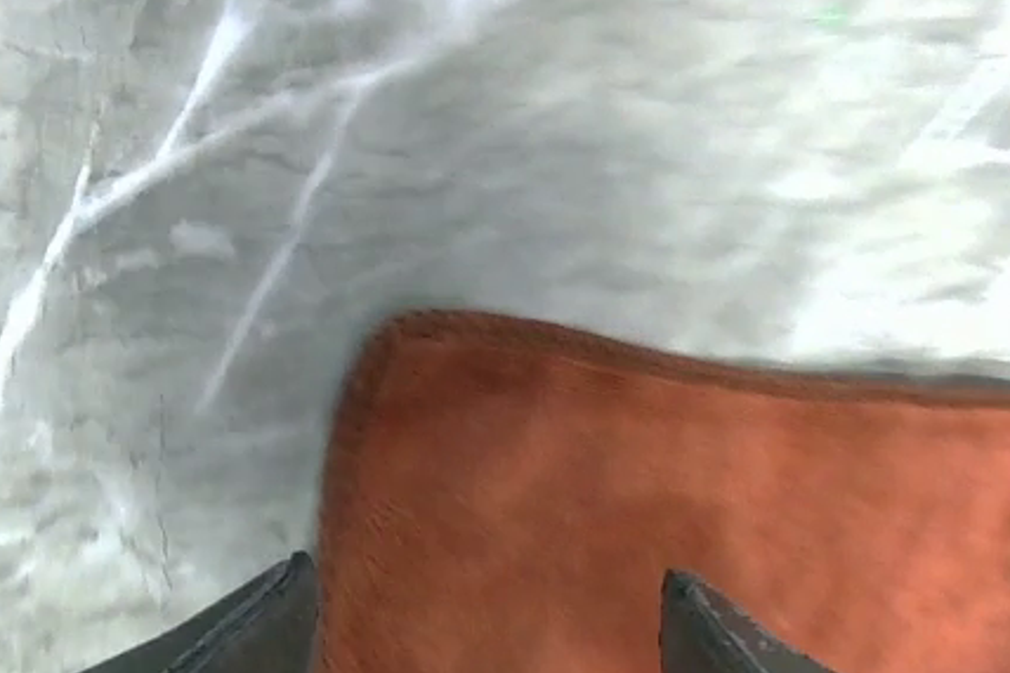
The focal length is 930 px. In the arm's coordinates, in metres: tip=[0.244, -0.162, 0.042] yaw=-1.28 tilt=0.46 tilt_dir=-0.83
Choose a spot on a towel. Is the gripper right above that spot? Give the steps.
Towel: at (959, 541)
Where the gripper would land: (425, 475)
Error right in the picture ≈ 0.133 m
Error up in the picture ≈ -0.051 m
Picture right, in the arm's axes = (cos(yaw), sin(yaw)) = (cos(-1.28), sin(-1.28)) = (0.287, -0.958)
Picture up, in the arm's axes = (-sin(yaw), cos(yaw)) = (0.958, 0.287)
Move = error right · picture right + error up · picture up = 0.133 · (0.287, -0.958) + (-0.051) · (0.958, 0.287) = (-0.011, -0.142) m
New position = tip + move = (0.244, -0.162) + (-0.011, -0.142) = (0.233, -0.304) m
Length of the move = √((-0.011)² + (-0.142)²) = 0.142 m
Lined up (within 0.02 m)? 0.142 ≥ 0.02, so no
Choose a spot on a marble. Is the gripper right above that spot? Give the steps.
Marble: at (114, 161)
Where the gripper would land: (425, 475)
Error right in the picture ≈ -0.039 m
Error up in the picture ≈ 0.062 m
Picture right, in the arm's axes = (cos(yaw), sin(yaw)) = (cos(-1.28), sin(-1.28)) = (0.287, -0.958)
Picture up, in the arm's axes = (-sin(yaw), cos(yaw)) = (0.958, 0.287)
Move = error right · picture right + error up · picture up = -0.039 · (0.287, -0.958) + 0.062 · (0.958, 0.287) = (0.048, 0.055) m
New position = tip + move = (0.244, -0.162) + (0.048, 0.055) = (0.292, -0.107) m
Length of the move = √(0.048² + 0.055²) = 0.073 m
Lined up (within 0.02 m)? 0.073 ≥ 0.02, so no
